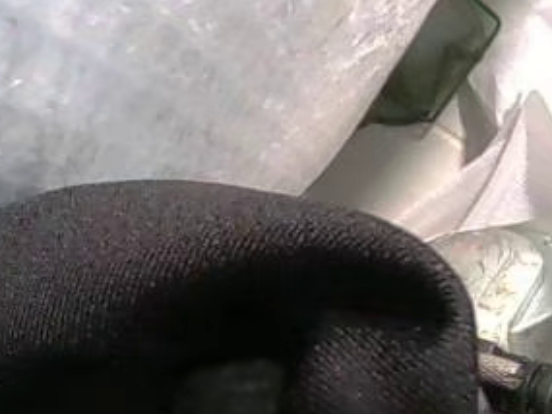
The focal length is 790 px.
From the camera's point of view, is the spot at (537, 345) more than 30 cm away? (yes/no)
No.
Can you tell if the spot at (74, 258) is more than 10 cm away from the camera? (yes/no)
No.
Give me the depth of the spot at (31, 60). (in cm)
The spot at (31, 60) sits about 8.7 cm away.
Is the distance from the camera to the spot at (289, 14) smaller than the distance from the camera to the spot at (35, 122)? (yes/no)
No.
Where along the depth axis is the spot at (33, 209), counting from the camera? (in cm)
It's roughly 8.5 cm from the lens.
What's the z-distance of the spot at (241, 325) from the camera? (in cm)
That's 7.8 cm.
